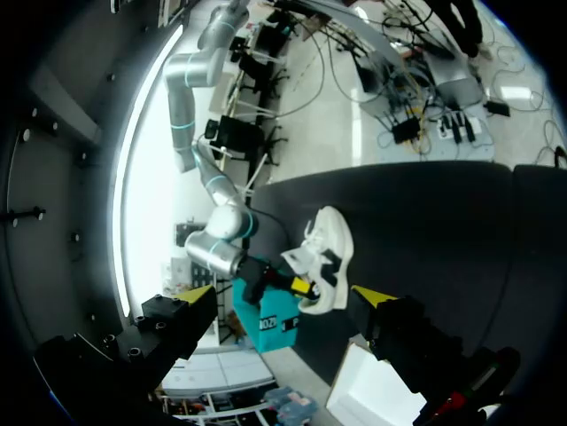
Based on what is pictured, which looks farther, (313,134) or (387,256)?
(313,134)

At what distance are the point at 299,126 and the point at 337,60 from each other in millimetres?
1005

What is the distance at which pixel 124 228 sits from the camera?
239.6 centimetres

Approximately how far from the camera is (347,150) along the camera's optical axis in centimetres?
146.1

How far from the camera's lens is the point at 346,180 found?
0.491 metres

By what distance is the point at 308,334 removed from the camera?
579 mm

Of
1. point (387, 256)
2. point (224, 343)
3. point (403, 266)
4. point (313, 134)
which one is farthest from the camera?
point (224, 343)

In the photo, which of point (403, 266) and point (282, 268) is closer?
point (403, 266)

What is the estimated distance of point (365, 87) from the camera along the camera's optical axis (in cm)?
84.7

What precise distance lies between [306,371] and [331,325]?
6.322ft

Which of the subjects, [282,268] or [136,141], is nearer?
[282,268]

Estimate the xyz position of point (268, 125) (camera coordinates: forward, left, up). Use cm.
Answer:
(302.2, 28.7, 164.2)

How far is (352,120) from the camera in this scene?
1.401 m

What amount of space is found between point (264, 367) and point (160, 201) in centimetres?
341.2

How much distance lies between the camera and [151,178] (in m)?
2.550

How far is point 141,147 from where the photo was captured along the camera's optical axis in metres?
2.384

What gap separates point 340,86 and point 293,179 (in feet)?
5.029

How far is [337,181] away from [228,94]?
363.3cm

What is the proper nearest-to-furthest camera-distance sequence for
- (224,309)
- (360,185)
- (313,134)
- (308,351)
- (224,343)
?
(360,185), (308,351), (313,134), (224,343), (224,309)

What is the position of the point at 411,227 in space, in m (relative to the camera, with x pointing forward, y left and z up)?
(0.319, -0.257, -0.019)

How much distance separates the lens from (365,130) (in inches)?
50.08

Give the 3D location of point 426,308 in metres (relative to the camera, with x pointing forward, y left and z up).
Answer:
(0.259, -0.280, -0.178)

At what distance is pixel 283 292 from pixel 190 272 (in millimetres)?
2693
